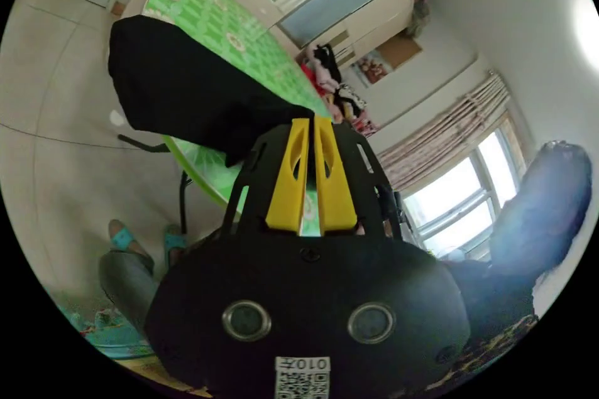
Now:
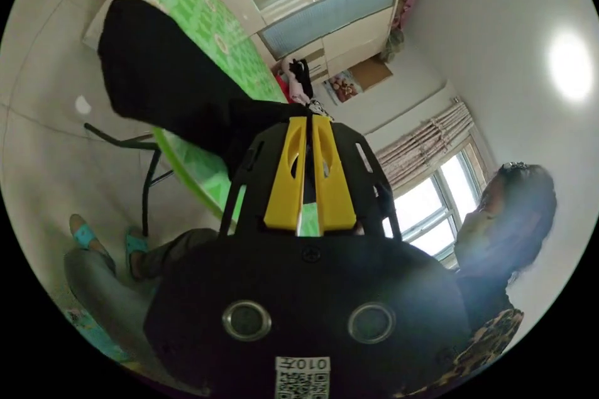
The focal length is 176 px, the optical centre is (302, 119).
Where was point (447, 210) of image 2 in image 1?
[486, 191]
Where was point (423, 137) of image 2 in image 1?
[459, 114]
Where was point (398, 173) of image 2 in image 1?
[434, 154]
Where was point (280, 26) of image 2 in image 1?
[298, 14]
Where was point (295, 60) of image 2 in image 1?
[319, 46]
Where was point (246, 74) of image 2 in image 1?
[265, 68]
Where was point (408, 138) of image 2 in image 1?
[444, 116]
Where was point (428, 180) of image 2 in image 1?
[467, 160]
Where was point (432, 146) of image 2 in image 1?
[469, 124]
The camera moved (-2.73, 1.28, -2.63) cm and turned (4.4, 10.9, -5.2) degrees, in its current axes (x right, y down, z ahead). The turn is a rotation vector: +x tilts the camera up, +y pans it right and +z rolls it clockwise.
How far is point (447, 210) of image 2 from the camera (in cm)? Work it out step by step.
Same point in image 1: (486, 191)
Lens distortion: too large to triangulate
Depth by eye ≈ 244.7 cm
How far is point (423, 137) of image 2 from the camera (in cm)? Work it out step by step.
Same point in image 1: (459, 114)
Lens distortion: too large to triangulate
Depth by eye ≈ 236.6 cm
